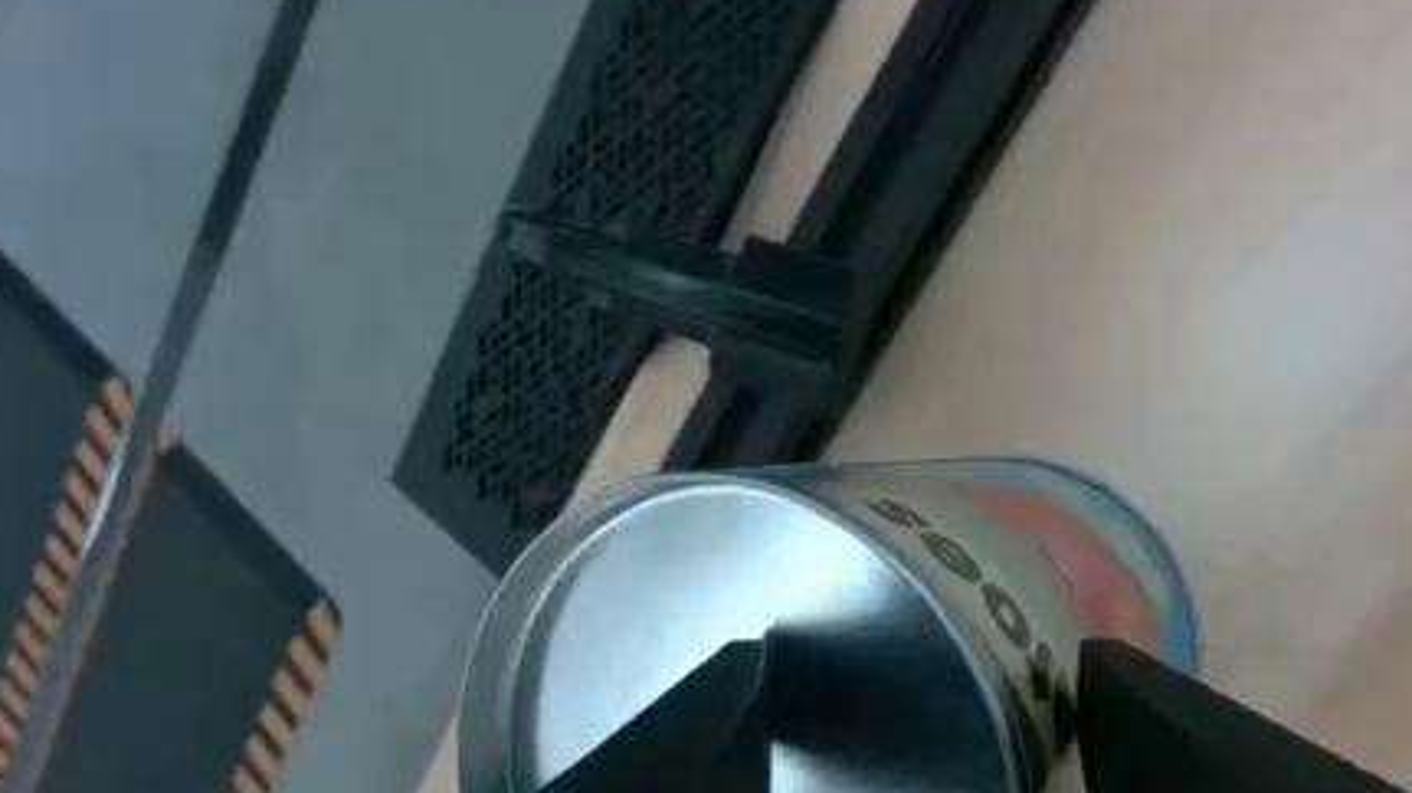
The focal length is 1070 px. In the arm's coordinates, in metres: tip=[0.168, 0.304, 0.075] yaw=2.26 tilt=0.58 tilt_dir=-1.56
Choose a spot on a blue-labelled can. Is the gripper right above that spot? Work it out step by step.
Blue-labelled can: at (640, 614)
Spot straight below the gripper: (924, 689)
Gap right in the image ≈ -0.025 m
Gap up in the image ≈ 0.009 m
Image right, in the arm's axes = (cos(yaw), sin(yaw)) = (cos(2.26), sin(2.26)) = (-0.636, 0.772)
Image up, in the arm's axes = (-sin(yaw), cos(yaw)) = (-0.772, -0.636)
Move = gap right × image right + gap up × image up = -0.025 × (-0.636, 0.772) + 0.009 × (-0.772, -0.636) = (0.009, -0.025) m
Target = tip + move = (0.168, 0.304) + (0.009, -0.025) = (0.177, 0.279) m
Distance to move = √(0.009² + (-0.025)²) = 0.027 m
Lined up (within 0.02 m)? 0.027 ≥ 0.02, so no
